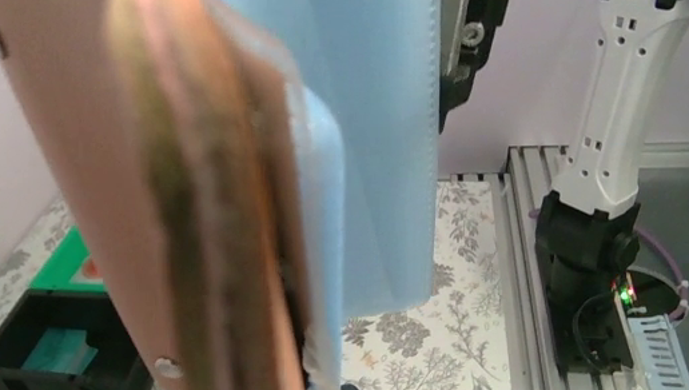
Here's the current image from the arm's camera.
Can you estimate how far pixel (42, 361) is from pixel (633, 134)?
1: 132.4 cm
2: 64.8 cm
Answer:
2: 64.8 cm
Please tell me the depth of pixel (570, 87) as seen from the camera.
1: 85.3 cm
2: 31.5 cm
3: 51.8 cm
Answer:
1: 85.3 cm
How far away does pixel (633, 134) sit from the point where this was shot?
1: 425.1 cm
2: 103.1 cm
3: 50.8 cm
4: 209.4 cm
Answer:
3: 50.8 cm
